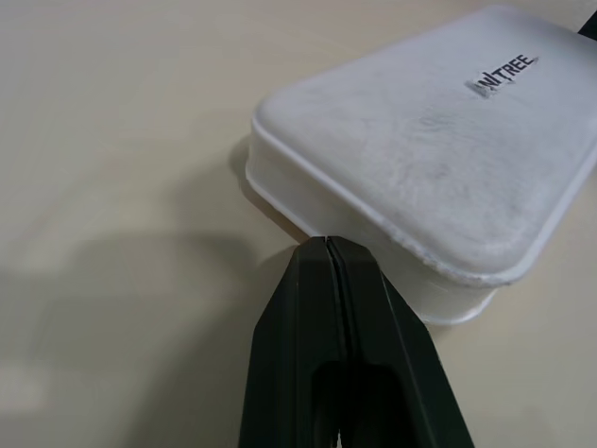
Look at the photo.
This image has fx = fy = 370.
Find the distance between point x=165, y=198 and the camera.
4.6 inches

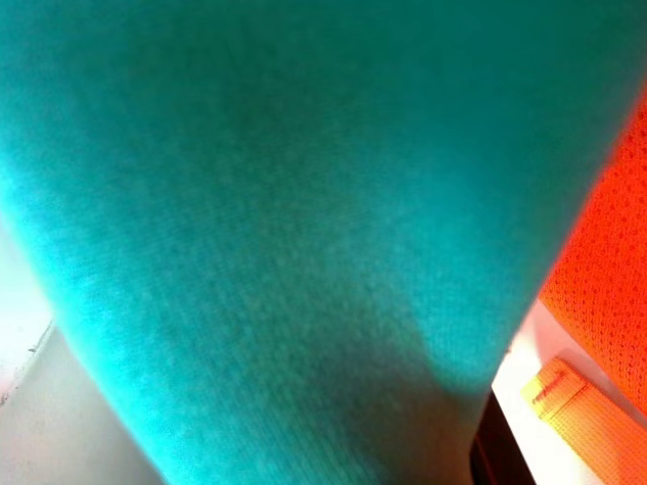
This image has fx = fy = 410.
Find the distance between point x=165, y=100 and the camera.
2.2 inches

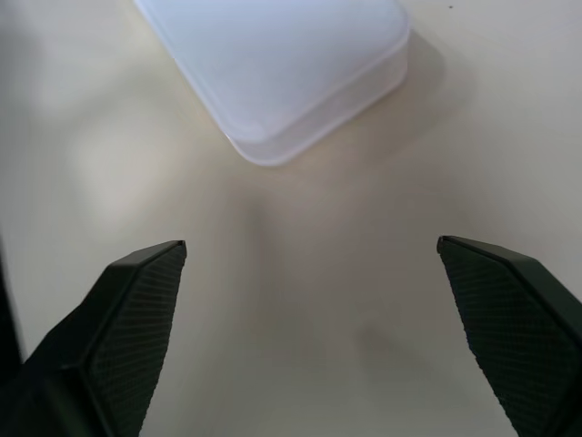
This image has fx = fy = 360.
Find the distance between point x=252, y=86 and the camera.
5.5 inches

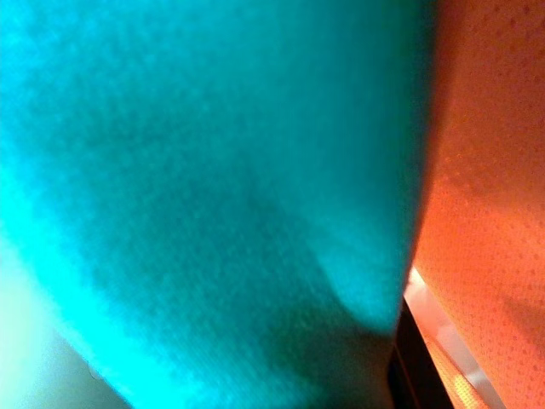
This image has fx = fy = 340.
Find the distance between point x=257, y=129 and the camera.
1.5 inches

